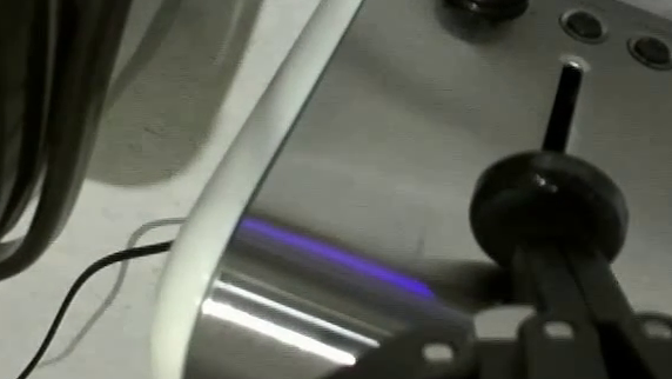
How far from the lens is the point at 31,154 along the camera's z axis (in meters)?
0.245

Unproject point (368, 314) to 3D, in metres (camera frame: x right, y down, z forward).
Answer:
(0.007, 0.028, 0.190)

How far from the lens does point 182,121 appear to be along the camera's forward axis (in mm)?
430

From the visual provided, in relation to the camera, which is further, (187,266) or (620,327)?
(187,266)

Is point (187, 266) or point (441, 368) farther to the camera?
point (187, 266)

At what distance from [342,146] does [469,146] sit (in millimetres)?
34

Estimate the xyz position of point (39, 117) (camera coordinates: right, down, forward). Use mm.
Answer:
(-78, -19, 235)

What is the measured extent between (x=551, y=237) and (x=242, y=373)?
75 mm

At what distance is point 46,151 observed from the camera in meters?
0.248

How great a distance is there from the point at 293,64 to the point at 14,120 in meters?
0.072

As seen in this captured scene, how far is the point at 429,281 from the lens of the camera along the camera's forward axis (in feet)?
0.641

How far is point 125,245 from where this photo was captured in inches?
20.73

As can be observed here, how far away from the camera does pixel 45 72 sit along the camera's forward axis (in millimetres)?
222

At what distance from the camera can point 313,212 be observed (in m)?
0.200

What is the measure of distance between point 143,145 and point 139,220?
0.065m

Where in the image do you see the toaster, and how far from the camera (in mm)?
[387,108], 224 mm

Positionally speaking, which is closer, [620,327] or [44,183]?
[620,327]

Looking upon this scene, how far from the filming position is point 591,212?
0.165 metres
